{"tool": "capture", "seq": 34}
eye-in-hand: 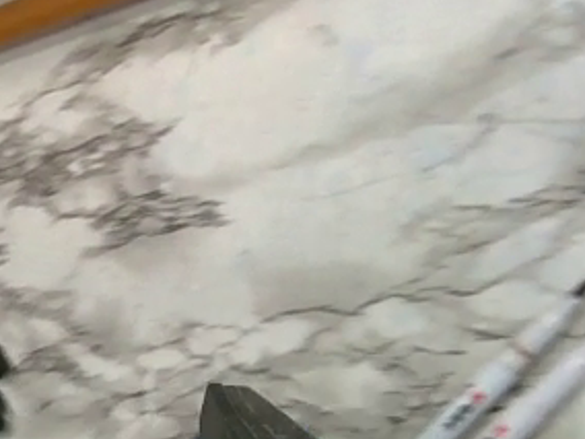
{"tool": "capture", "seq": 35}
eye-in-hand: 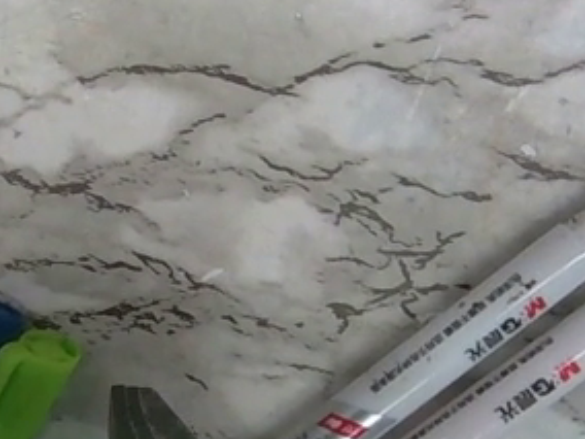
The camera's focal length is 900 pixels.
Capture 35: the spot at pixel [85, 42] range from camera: 156 mm
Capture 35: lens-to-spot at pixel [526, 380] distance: 163 mm
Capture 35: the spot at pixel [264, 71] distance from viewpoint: 160 mm
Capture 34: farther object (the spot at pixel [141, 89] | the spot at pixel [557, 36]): the spot at pixel [141, 89]
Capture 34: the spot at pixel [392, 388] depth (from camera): 314 mm
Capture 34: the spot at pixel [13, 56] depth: 462 mm
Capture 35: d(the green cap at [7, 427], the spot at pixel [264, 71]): 78 mm
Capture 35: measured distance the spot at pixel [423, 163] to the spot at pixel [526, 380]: 41 mm
